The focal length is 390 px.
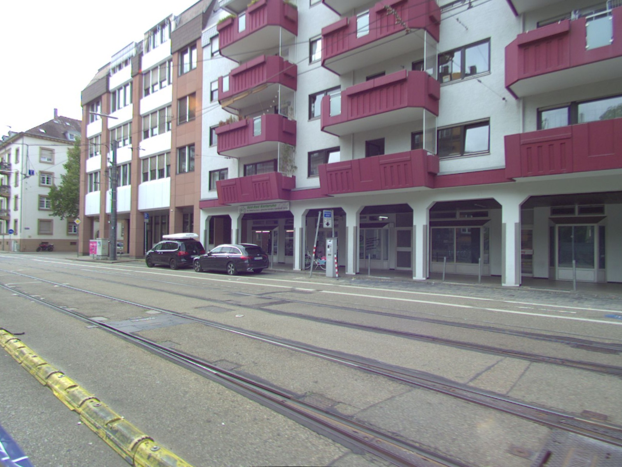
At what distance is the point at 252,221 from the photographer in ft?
89.9

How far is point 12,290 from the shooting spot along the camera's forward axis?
11.7 metres

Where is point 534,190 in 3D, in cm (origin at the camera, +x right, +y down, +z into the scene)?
(725, -136, 1288)

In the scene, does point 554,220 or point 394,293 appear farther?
point 554,220

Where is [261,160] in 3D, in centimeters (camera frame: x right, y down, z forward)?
(-270, -386, 2107)

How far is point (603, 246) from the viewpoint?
14.9 m

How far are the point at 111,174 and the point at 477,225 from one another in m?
26.0

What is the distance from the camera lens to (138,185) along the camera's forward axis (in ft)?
100.0

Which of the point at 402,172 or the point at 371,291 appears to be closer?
the point at 371,291

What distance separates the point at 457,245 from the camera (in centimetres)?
1803

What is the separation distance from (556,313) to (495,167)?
613cm

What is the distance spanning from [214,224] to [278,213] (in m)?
10.7

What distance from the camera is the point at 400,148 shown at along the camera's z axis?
15853mm

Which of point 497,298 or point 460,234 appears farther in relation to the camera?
point 460,234

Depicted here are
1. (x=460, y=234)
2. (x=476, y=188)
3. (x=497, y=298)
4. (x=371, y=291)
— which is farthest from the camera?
(x=460, y=234)

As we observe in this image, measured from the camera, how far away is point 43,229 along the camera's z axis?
51284 millimetres

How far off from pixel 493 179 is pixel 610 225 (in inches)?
215

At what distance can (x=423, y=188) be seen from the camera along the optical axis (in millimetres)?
15148

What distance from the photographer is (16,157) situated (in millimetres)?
51895

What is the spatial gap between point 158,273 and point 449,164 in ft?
49.3

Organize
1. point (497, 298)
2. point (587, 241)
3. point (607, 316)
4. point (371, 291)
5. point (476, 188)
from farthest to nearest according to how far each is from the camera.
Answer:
point (587, 241) > point (476, 188) > point (371, 291) > point (497, 298) > point (607, 316)

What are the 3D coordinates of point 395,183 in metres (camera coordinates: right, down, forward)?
(3.15, -1.82, 14.58)

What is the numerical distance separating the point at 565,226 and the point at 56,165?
59052 mm
